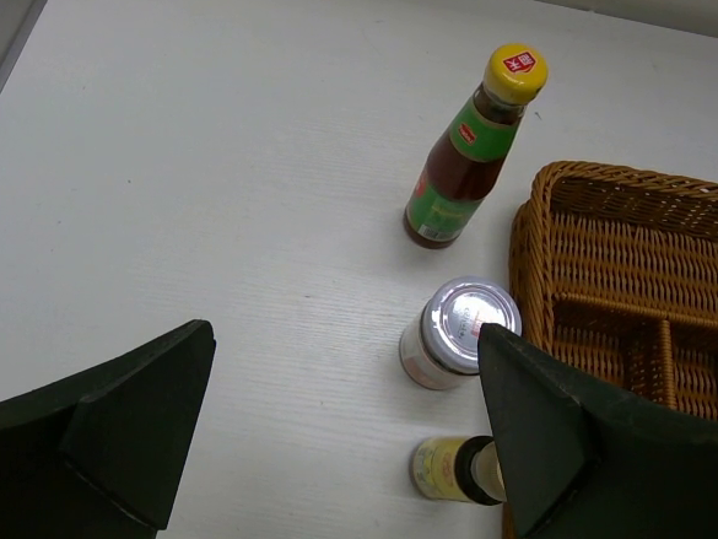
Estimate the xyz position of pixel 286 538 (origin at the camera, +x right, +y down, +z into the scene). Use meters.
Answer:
(-0.050, 0.186, 0.328)

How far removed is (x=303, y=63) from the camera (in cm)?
48.6

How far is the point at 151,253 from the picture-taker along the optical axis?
39.4 cm

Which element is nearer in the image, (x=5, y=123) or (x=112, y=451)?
(x=112, y=451)

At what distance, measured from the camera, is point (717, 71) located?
1.810 ft

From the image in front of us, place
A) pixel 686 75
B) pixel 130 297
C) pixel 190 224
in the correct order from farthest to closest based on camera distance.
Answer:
1. pixel 686 75
2. pixel 190 224
3. pixel 130 297

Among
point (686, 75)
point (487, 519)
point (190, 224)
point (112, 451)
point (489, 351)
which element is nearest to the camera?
point (112, 451)

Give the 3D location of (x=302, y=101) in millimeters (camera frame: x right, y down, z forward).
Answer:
(-54, -162, 468)

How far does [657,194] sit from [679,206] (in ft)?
0.10

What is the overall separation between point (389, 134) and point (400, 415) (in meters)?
0.26

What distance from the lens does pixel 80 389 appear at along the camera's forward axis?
0.09 meters

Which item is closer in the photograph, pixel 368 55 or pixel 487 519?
pixel 487 519

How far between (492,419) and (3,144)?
47.2cm

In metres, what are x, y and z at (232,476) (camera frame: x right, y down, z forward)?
(-0.090, 0.148, 0.339)

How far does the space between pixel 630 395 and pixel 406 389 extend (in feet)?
0.97

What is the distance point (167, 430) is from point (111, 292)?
30.0 centimetres

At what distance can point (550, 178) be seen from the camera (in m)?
0.40

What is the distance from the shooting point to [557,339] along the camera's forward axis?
0.40 meters

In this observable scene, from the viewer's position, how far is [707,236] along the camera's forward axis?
1.475 ft

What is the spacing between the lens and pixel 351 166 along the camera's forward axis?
0.45 m

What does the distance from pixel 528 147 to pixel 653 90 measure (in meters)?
0.18

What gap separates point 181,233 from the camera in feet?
1.32

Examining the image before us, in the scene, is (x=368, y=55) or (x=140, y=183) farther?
(x=368, y=55)
